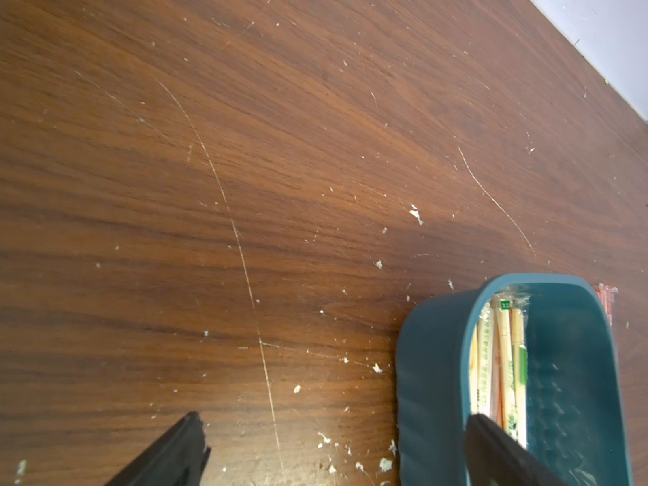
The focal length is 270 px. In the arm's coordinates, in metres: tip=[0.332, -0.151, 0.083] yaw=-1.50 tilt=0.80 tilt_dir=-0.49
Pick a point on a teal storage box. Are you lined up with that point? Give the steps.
Teal storage box: pixel (576, 431)
Going straight down, the gripper lands at: (275, 378)
Gap right in the picture ≈ 0.230 m
Gap up in the picture ≈ -0.052 m
Picture right, in the arm's axes = (cos(yaw), sin(yaw)) = (cos(-1.50), sin(-1.50)) = (0.071, -0.997)
Picture up, in the arm's axes = (-sin(yaw), cos(yaw)) = (0.997, 0.071)
Move = gap right × picture right + gap up × picture up = 0.230 × (0.071, -0.997) + (-0.052) × (0.997, 0.071) = (-0.036, -0.233) m
Goal = tip + move = (0.332, -0.151) + (-0.036, -0.233) = (0.296, -0.384) m
Distance to move = √((-0.036)² + (-0.233)²) = 0.236 m
Lined up (within 0.02 m)? 0.236 ≥ 0.02, so no
